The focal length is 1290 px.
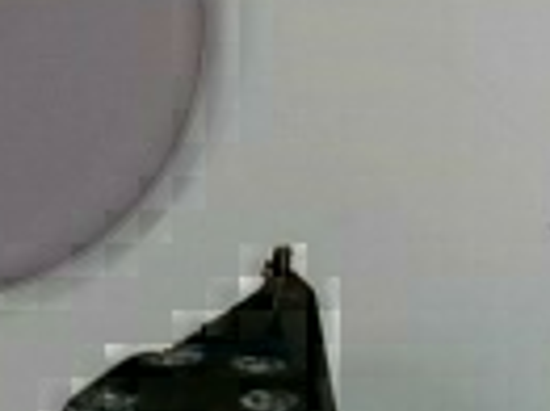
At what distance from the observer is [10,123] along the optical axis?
1.697 ft

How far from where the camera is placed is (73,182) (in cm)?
52.3

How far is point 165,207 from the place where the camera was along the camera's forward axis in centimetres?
55.1

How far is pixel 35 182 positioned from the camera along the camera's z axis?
0.52m

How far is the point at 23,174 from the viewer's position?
0.52 metres

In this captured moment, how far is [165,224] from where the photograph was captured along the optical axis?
552 millimetres
